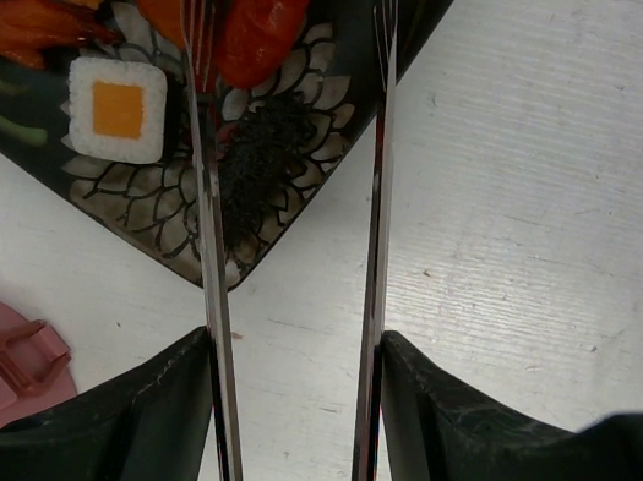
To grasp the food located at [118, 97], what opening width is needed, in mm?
41 millimetres, roughly.
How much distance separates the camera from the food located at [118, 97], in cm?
Approximately 20 centimetres.
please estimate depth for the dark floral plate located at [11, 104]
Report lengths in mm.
It's roughly 216 millimetres from the lens.
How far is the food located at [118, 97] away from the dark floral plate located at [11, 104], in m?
Looks like 0.06 metres.
